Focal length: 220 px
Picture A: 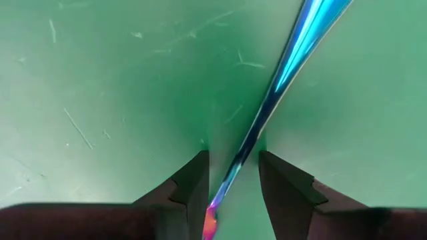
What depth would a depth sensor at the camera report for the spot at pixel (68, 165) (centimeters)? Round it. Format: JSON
{"result_cm": 11}

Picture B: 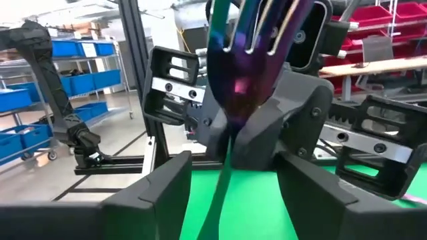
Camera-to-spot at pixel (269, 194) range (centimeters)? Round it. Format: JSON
{"result_cm": 43}

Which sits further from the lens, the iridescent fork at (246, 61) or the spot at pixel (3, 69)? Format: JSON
{"result": "spot at pixel (3, 69)"}

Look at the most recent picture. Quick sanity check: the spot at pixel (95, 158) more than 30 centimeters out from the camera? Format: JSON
{"result": true}

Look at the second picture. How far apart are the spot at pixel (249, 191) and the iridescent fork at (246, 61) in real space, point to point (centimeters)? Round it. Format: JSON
{"result_cm": 41}

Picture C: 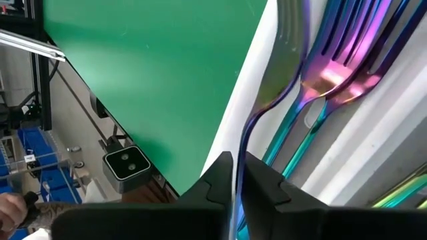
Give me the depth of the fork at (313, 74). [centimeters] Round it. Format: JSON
{"result_cm": 12}

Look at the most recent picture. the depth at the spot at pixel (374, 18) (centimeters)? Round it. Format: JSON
{"result_cm": 10}

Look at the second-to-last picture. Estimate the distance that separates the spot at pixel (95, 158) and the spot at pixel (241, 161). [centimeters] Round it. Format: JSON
{"result_cm": 65}

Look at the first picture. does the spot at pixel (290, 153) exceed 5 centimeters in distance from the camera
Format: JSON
{"result": true}

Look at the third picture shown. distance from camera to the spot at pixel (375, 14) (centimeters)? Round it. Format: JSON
{"result_cm": 10}

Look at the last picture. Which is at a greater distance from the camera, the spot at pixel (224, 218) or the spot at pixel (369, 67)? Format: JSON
{"result": "spot at pixel (369, 67)"}

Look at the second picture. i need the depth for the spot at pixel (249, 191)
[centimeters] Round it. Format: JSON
{"result_cm": 45}

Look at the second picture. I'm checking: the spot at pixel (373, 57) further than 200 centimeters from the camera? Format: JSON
{"result": true}

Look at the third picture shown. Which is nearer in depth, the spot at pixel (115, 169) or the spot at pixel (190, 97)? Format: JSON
{"result": "spot at pixel (190, 97)"}

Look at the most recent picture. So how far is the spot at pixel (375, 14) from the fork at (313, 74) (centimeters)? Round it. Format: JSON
{"result_cm": 4}

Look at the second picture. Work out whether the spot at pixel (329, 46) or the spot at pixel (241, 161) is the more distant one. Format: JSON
{"result": "spot at pixel (329, 46)"}

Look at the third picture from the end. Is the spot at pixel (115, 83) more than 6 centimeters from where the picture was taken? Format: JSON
{"result": true}

